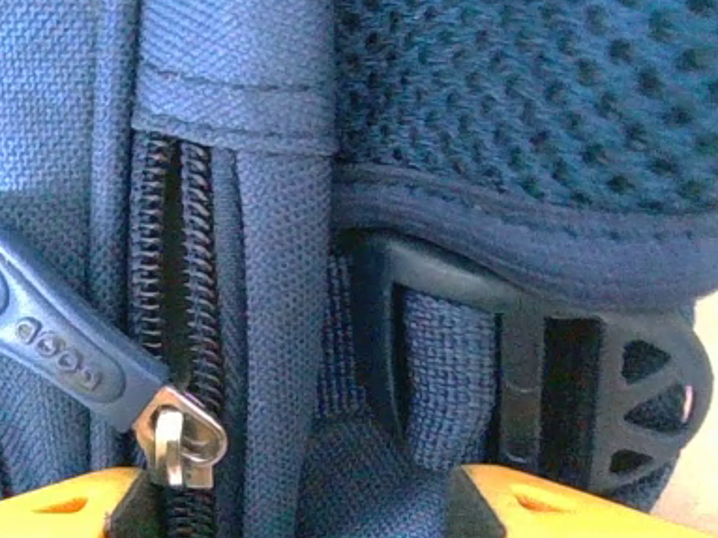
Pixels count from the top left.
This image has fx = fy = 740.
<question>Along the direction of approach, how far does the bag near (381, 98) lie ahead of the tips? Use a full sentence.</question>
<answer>The gripper's remaining advance to be level with the bag near (381, 98) is 1.6 cm.</answer>
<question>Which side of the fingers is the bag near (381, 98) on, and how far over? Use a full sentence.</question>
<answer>In the left-right direction, the bag near (381, 98) is displaced from the claw by 0.9 cm right.</answer>
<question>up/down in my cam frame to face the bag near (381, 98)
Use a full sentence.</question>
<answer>In this camera frame, the fingers aim at the bag near (381, 98) once they move up.</answer>
